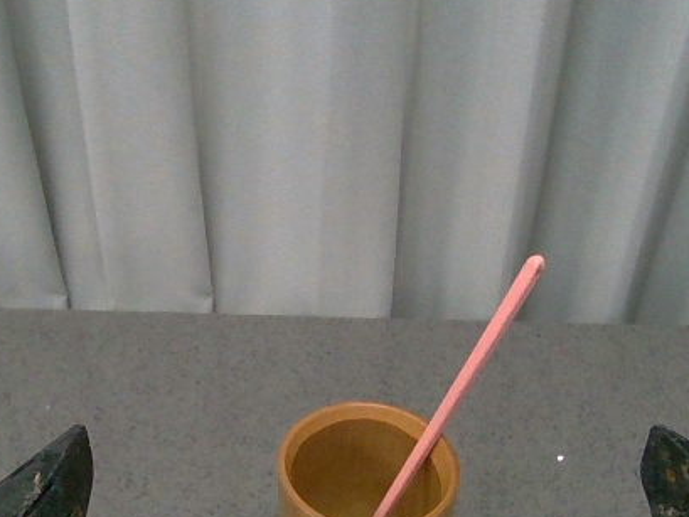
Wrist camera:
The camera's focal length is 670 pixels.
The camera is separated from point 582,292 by 26.3 in.
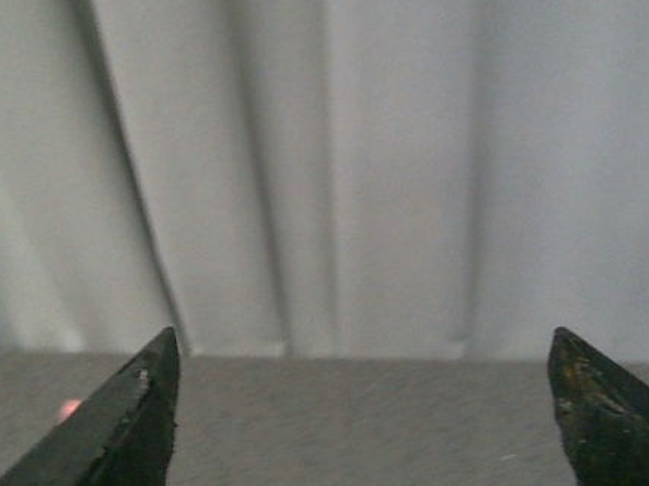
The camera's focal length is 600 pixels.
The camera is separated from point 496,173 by 15.7 in.
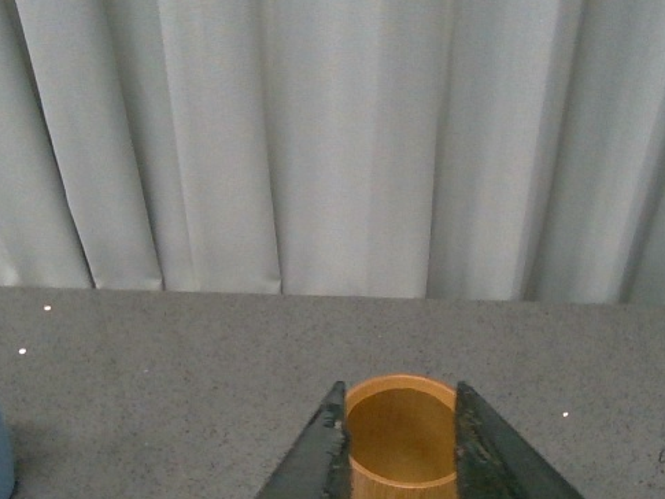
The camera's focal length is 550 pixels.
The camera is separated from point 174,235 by 24.8 in.
